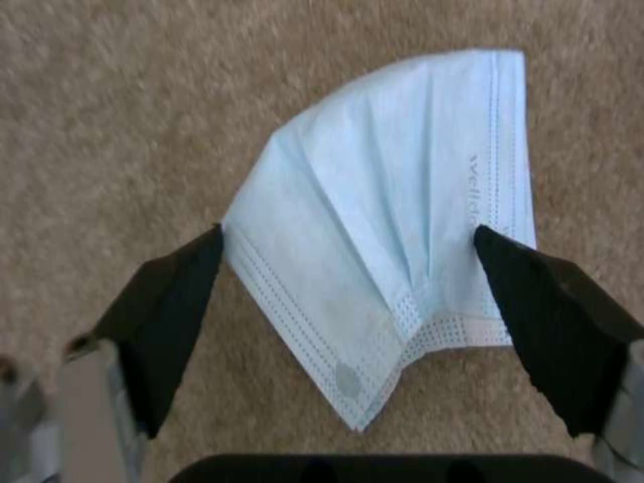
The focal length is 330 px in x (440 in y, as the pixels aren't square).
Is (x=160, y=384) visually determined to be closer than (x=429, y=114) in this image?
Yes

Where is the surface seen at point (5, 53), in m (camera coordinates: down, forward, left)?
(-0.073, 0.168, 0.167)

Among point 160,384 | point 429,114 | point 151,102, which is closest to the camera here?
point 160,384

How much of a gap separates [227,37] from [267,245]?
0.09m

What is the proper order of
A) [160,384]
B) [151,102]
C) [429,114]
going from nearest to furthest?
[160,384], [429,114], [151,102]

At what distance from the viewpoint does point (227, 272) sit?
156 mm

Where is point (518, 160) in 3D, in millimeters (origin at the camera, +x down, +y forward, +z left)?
(-26, 139, -83)

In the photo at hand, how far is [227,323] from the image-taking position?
0.517ft

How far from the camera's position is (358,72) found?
0.16m

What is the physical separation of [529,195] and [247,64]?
5.49 inches

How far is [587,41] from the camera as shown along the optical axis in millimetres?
152

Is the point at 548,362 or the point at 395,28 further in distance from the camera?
the point at 395,28

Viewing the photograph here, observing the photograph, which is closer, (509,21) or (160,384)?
(160,384)

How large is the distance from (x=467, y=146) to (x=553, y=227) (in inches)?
2.30

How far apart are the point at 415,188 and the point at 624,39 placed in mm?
119

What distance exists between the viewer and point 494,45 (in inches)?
6.10

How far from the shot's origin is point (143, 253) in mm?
163

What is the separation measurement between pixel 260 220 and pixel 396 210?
5.6 cm

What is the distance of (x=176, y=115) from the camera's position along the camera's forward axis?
0.16 m

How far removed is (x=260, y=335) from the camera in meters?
0.16

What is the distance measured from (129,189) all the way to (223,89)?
2.44 inches

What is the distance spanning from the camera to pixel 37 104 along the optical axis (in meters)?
0.17

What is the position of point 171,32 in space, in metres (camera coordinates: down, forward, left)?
(-0.080, 0.164, 0.078)
